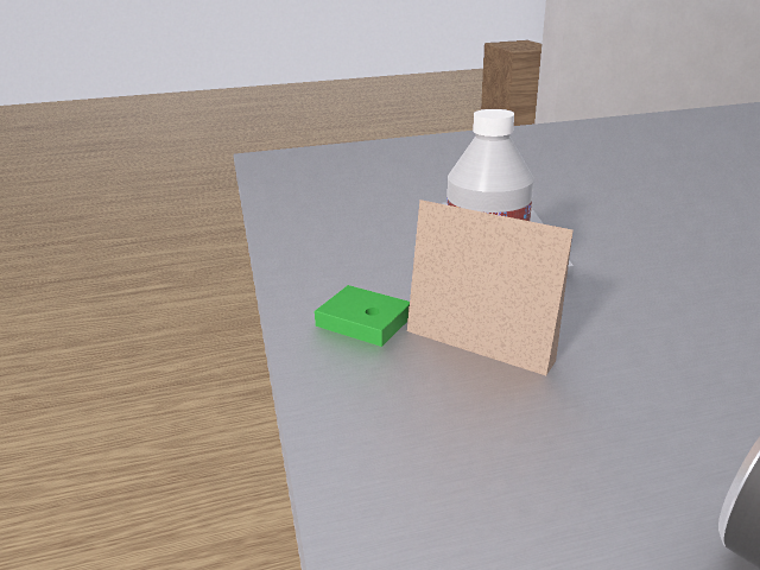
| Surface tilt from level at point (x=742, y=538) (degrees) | 80 |
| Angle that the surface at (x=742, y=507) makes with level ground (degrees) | 78 |
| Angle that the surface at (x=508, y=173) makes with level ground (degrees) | 57 |
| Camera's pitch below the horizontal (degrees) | 29 |
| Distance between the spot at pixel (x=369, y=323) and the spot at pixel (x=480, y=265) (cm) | 10 |
